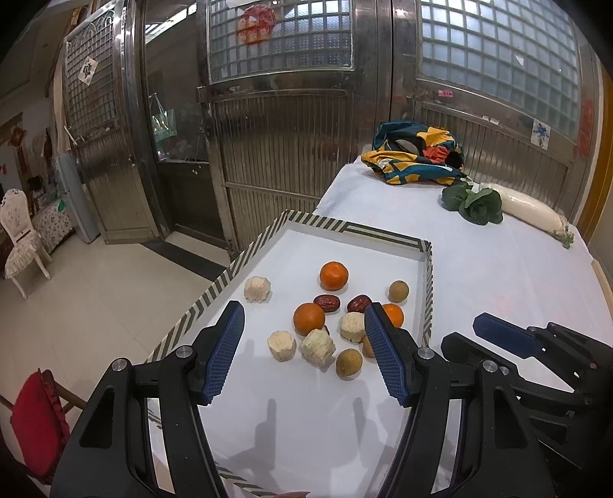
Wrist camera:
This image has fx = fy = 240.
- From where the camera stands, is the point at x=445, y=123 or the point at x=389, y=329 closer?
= point at x=389, y=329
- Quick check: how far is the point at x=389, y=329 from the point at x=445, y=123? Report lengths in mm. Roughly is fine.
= 754
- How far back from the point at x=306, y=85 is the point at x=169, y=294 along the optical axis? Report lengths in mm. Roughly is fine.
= 630
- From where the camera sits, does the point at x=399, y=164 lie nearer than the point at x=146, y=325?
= yep
